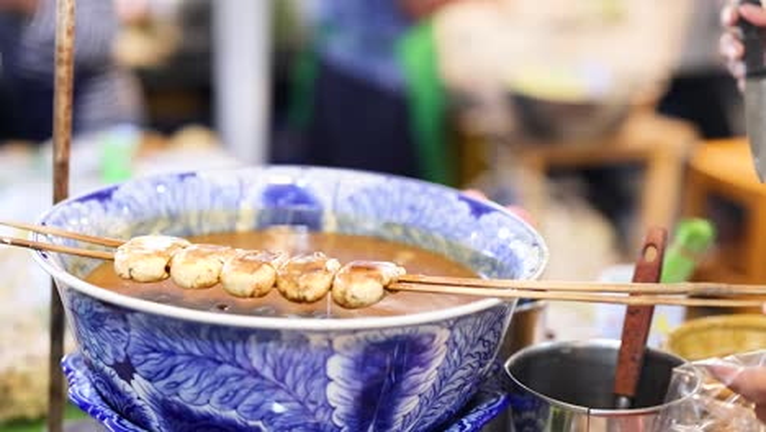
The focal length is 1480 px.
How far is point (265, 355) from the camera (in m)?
0.982
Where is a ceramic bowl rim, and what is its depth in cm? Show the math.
Location: (262, 318)
Endpoints: (36, 259), (532, 279)
Size in pixels = sqrt((532 - 36)^2 + (279 - 259)^2) = 496 px
Physical size ≈ 32.5 cm
Distance from the camera = focal length * physical size / size in pixels = 1480 * 32.5 / 496 = 97.0 cm
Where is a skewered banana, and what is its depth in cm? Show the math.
Location: (256, 272)
Endpoints: (115, 256), (393, 282)
Size in pixels = sqrt((393 - 115)^2 + (282 - 256)^2) = 279 px
Physical size ≈ 19.8 cm
Distance from the camera = focal length * physical size / size in pixels = 1480 * 19.8 / 279 = 105.0 cm
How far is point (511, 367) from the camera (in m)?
1.175
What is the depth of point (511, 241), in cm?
115.6
